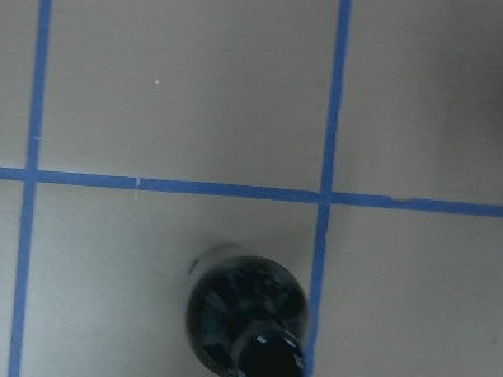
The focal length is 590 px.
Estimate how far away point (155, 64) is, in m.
0.478
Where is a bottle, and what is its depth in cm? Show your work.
Position in the image: (248, 312)
Endpoints: (187, 319), (305, 325)
Span in the image = √((305 − 187)² + (325 − 319)²) = 118 px
Actual span ≈ 6.6 cm
Depth = focal length × actual span / span in the image = 590 × 6.6 / 118 = 33.0 cm
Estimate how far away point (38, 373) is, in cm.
48.7
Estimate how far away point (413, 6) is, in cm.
47.7
